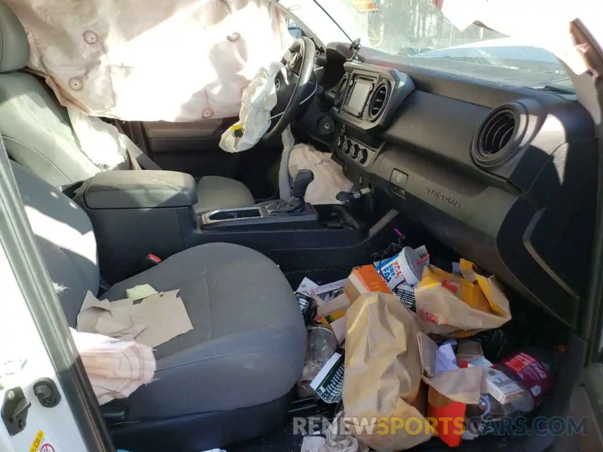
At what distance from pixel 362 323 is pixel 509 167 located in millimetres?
492

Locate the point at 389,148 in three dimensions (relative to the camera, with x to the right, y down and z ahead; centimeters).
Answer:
(27, -24, 149)

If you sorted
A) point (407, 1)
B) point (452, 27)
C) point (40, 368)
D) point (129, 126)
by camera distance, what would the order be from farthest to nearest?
point (129, 126)
point (407, 1)
point (452, 27)
point (40, 368)

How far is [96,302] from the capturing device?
1.22 metres

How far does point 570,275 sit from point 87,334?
98cm

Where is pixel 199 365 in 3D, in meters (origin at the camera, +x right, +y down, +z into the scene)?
(-0.21, 0.29, 1.02)

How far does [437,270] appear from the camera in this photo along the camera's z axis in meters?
1.36

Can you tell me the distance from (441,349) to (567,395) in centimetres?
28

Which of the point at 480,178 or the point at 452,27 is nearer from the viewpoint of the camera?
the point at 480,178

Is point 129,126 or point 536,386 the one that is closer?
point 536,386

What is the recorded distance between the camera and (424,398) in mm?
1145

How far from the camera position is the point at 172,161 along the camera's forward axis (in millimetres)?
2291

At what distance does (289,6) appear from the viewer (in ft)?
6.51

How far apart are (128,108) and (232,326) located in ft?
4.08

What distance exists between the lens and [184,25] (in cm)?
197

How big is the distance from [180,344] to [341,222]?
32.6 inches

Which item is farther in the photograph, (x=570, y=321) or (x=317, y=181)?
(x=317, y=181)

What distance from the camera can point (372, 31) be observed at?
6.50 ft

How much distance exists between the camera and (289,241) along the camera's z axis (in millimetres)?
1637

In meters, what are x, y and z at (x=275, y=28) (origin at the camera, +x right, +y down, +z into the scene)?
(-0.11, -0.85, 2.08)

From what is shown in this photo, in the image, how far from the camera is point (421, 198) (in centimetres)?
128

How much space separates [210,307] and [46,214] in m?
0.46

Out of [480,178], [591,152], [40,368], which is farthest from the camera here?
[480,178]
